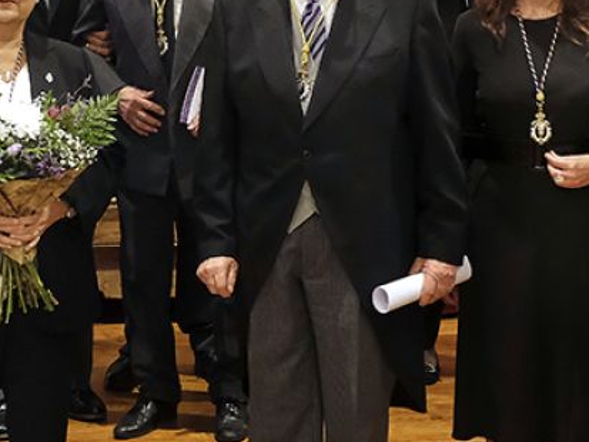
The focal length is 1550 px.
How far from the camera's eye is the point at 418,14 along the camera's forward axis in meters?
3.43

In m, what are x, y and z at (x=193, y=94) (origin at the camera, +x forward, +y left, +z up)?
(3.57, 0.23, 0.29)

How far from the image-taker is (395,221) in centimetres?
343

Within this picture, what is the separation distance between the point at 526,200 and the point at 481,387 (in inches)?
17.3

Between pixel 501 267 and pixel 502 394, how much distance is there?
0.93 ft

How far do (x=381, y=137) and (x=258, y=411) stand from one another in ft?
2.25

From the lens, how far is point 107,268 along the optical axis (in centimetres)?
542

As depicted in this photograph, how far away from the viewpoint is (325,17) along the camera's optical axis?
3.47 metres

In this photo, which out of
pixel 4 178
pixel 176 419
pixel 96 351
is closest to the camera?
pixel 4 178

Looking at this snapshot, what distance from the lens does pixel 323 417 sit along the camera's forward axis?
3601 millimetres

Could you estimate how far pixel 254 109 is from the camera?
3.45 metres

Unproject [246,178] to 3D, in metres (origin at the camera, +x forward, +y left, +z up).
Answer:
(3.48, 0.11, 0.09)

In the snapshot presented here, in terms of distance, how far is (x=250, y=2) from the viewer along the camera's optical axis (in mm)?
3486

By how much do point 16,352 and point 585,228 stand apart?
1294 mm

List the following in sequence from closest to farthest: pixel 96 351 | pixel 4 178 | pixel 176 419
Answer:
pixel 4 178, pixel 176 419, pixel 96 351

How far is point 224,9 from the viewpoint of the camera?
3505mm

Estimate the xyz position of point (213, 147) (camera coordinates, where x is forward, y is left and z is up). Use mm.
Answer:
(3480, 183, 166)

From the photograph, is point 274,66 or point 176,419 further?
point 176,419

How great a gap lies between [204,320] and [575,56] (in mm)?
1415

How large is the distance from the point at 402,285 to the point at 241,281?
0.42m

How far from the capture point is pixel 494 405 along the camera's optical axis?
3545 millimetres

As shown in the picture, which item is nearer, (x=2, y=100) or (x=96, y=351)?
(x=2, y=100)

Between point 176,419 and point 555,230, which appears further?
point 176,419
